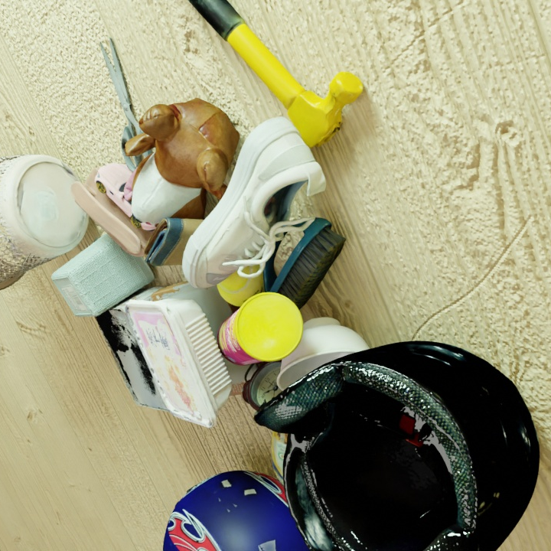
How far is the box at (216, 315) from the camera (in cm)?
102.3
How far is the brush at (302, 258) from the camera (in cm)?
79.3
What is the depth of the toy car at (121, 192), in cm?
95.1
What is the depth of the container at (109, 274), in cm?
104.2
